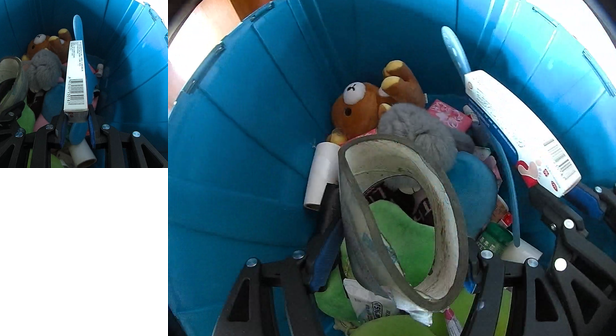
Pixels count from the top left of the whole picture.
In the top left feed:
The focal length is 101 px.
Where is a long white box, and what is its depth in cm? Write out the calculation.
Location: (76, 77)
Endpoints: (65, 81), (86, 81)
Apparent span = 86 - 65 = 21 px
Actual span ≈ 2.3 cm
Distance = focal length * actual span / apparent span = 101 * 2.3 / 21 = 11.1 cm
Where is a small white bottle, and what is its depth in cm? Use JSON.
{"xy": [99, 69], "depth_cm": 39.0}
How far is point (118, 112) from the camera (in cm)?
18.4
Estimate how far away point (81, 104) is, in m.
0.097
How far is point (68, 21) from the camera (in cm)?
32.7
